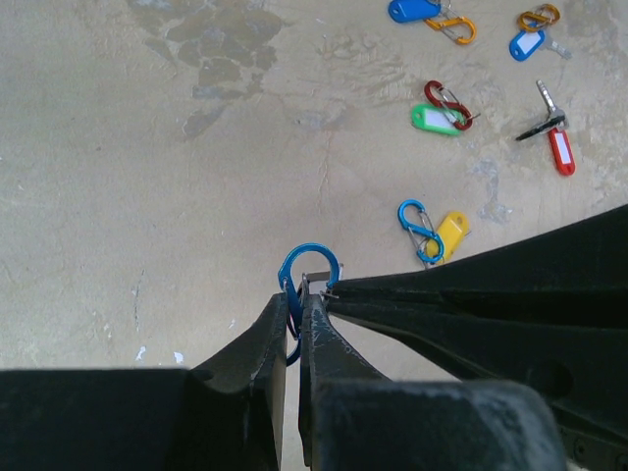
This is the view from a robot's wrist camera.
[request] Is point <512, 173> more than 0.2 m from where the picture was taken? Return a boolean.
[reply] True
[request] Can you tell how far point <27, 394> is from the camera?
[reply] 0.031 m.
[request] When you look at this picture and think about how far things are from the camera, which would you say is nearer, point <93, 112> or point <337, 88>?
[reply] Point <93, 112>.
